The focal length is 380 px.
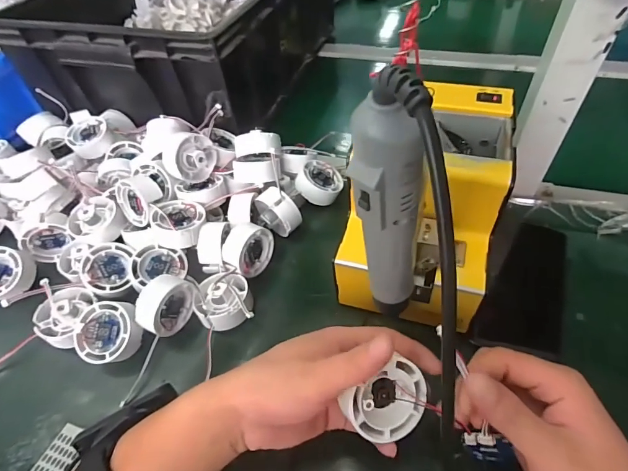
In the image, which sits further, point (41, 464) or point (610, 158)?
point (610, 158)

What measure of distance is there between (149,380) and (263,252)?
16.2 cm

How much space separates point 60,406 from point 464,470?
1.110 feet

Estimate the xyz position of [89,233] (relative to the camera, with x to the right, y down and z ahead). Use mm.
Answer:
(-240, -3, 418)

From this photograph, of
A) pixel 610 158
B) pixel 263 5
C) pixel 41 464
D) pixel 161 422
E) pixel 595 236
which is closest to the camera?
pixel 161 422

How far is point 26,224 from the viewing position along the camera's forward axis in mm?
429

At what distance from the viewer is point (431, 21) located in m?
1.153

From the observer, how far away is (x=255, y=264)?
16.00 inches

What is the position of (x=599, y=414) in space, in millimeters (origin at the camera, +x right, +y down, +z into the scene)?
(161, 101, 208)

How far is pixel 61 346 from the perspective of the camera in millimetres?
370

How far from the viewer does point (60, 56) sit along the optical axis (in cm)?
48.8

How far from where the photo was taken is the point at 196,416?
0.245m

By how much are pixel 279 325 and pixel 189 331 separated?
0.096 metres

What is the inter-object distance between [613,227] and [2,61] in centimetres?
79.8

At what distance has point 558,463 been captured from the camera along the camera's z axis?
0.191m

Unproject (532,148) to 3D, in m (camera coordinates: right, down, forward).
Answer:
(0.228, -0.091, 0.381)

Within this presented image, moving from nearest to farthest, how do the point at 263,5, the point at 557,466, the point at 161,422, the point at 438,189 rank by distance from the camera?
the point at 438,189, the point at 557,466, the point at 161,422, the point at 263,5

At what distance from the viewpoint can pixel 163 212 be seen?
40.3cm

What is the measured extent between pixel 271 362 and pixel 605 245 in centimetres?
37.5

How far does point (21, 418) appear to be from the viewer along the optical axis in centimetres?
34.0

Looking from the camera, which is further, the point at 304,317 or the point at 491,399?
the point at 304,317

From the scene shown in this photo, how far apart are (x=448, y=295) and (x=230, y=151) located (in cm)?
38.6

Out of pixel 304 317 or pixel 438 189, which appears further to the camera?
pixel 304 317
